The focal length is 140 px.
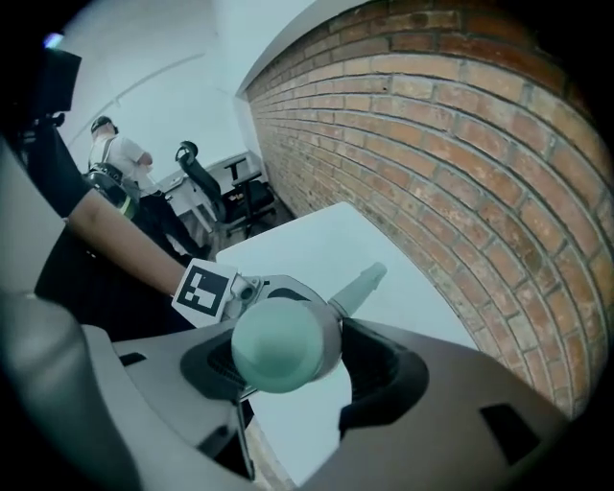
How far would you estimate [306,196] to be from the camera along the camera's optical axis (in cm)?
102.6

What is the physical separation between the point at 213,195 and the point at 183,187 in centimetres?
62.1

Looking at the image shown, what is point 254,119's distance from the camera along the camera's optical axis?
1.373 metres

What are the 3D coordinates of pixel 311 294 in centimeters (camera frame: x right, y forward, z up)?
(1.1, 20.8, -6.7)

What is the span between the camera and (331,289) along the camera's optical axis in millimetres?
395

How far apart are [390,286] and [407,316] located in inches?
3.82

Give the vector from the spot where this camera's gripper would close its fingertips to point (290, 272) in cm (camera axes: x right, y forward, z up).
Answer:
(-3.5, 33.1, -1.9)

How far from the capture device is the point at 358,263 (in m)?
0.433

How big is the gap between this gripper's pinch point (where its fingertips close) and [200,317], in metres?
0.118

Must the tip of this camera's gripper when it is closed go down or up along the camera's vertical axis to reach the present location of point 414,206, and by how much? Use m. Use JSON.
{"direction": "up", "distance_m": 0.171}

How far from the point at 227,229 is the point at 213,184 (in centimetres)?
67.4

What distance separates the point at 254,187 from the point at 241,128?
101.5cm

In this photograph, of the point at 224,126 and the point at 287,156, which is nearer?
the point at 287,156

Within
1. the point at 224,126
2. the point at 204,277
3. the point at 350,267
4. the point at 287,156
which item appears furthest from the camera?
the point at 224,126

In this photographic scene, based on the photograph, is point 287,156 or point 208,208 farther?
point 208,208

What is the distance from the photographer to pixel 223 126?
4.472ft

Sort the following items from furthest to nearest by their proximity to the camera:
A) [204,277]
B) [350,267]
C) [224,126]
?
[224,126] > [350,267] > [204,277]

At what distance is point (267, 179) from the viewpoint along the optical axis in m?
2.170

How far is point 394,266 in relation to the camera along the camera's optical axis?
411 millimetres

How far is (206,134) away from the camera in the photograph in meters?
1.338

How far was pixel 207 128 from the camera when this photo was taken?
4.260ft

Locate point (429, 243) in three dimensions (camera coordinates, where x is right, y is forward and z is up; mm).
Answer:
(351, 330, 17)

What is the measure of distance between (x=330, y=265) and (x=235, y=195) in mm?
1347

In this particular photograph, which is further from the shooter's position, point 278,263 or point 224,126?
point 224,126

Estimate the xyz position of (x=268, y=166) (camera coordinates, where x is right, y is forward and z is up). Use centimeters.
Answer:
(-47.5, 174.7, 110.8)

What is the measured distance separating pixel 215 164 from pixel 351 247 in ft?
5.654

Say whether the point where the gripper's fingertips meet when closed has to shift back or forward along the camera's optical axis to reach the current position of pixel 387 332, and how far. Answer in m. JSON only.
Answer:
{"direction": "back", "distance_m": 0.032}
